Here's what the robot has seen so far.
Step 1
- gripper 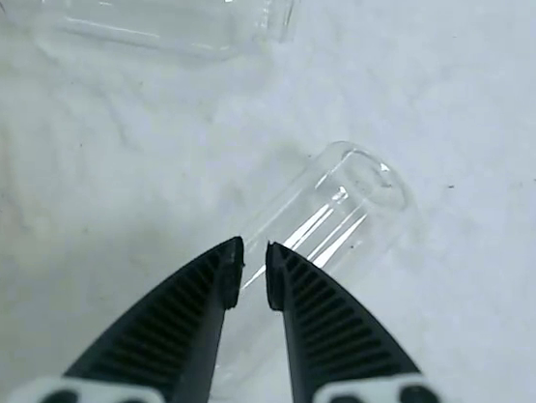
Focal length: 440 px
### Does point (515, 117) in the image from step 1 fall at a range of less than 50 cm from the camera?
yes

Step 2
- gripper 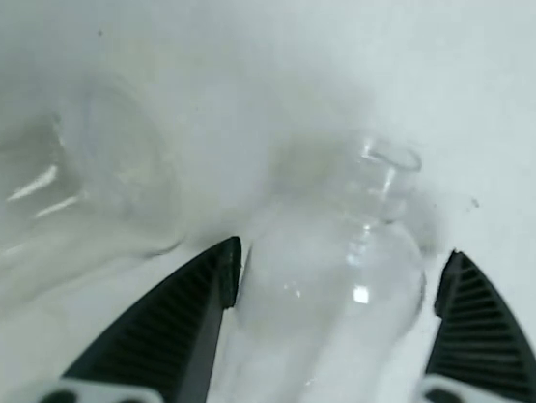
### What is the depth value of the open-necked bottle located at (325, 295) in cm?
about 13.0 cm

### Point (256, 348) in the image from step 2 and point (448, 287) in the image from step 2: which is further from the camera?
point (256, 348) in the image from step 2

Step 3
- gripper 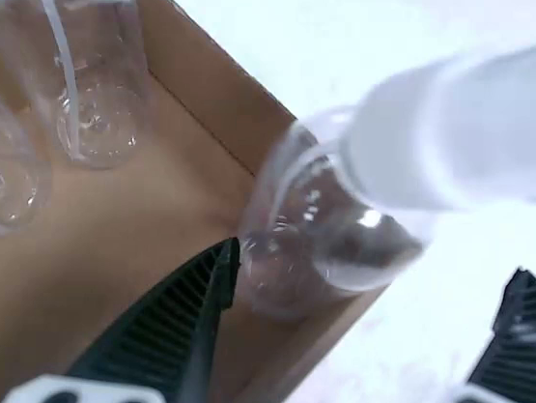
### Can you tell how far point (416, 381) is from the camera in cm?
about 17.7 cm

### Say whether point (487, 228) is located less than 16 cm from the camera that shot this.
no

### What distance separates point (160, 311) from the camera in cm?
about 10.2 cm

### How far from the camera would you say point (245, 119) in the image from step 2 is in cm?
about 11.1 cm

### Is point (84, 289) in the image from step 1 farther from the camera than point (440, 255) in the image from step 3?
no

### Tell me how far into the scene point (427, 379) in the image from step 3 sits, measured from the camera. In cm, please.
about 17.8 cm

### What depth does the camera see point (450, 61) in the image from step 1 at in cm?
about 20.7 cm

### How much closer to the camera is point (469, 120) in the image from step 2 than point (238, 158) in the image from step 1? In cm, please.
7.5 cm

